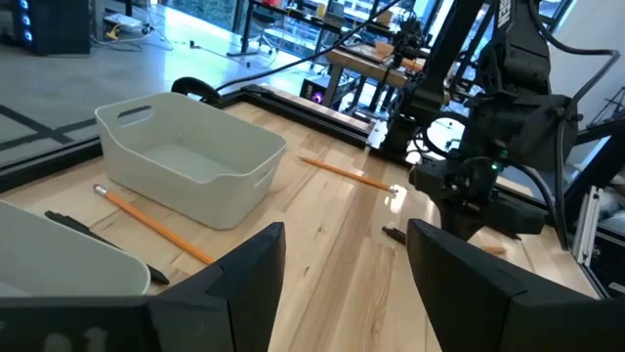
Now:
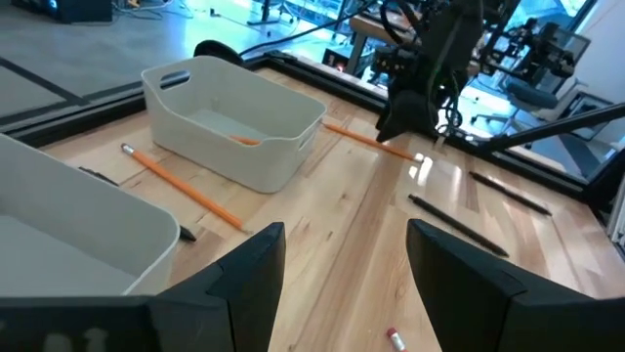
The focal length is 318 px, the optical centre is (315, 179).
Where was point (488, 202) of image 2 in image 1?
hidden
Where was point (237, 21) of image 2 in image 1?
[217, 52]
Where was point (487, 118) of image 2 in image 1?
hidden
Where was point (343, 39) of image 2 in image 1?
[320, 69]
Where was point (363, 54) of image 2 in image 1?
[340, 83]
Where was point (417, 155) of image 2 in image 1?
[392, 186]
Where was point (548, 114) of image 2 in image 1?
hidden
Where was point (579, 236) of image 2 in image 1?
[548, 258]
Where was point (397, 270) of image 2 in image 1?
[374, 303]
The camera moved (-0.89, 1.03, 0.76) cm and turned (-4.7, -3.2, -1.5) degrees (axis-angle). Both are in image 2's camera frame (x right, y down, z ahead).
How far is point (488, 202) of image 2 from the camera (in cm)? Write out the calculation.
Same point in image 1: hidden, so can't triangulate
Depth ≈ 50.3 cm
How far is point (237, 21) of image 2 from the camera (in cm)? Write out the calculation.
Same point in image 1: (217, 52)
Lens distortion: small
Without the rotation = (217, 52) rotated by (4.7, 3.2, 1.5) degrees = (237, 21)
Parallax in x = 237 - 237 = 0 px, too small to triangulate
Depth ≈ 412.6 cm
